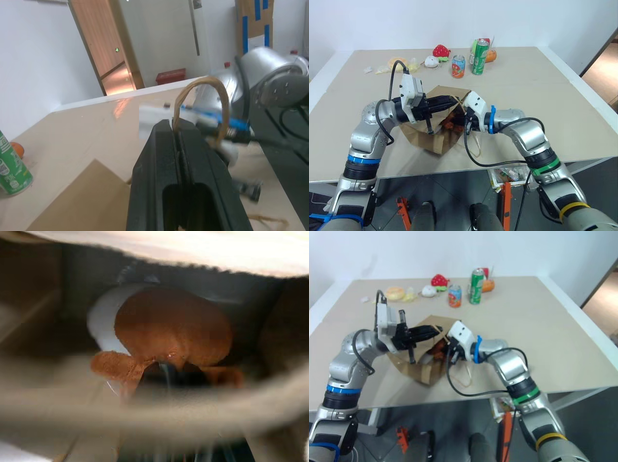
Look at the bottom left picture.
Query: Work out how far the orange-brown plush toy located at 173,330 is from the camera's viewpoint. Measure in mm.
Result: Roughly 119 mm from the viewpoint.
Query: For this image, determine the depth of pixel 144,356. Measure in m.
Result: Approximately 0.117 m.
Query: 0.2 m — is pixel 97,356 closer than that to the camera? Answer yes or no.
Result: yes
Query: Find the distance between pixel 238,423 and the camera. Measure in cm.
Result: Estimated at 7.7 cm.
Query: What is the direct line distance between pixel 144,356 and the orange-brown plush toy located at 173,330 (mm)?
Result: Around 23 mm, point to point.
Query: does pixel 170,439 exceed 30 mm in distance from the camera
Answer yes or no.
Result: yes
